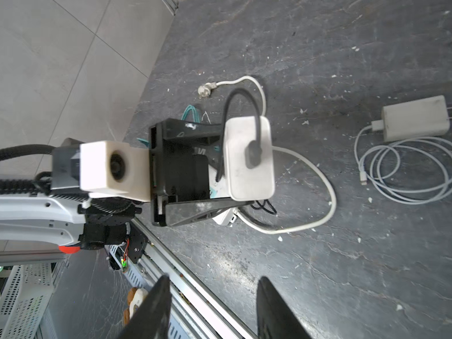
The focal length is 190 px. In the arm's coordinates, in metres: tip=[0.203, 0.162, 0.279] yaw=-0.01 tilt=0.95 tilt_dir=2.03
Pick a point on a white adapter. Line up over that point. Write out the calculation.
White adapter: at (417, 118)
Going straight down, the gripper lands at: (302, 257)
Gap right in the picture ≈ 0.169 m
Gap up in the picture ≈ 0.163 m
Picture right, in the arm's axes = (cos(yaw), sin(yaw)) = (cos(-0.01), sin(-0.01)) = (1.000, -0.010)
Picture up, in the arm's axes = (-sin(yaw), cos(yaw)) = (0.010, 1.000)
Move = gap right × picture right + gap up × picture up = 0.169 × (1.000, -0.010) + 0.163 × (0.010, 1.000) = (0.171, 0.161) m
Goal = tip + move = (0.203, 0.162) + (0.171, 0.161) = (0.374, 0.323) m
Length of the move = √(0.171² + 0.161²) = 0.235 m
Lined up before moving (within 0.02 m)? 0.235 ≥ 0.02, so no
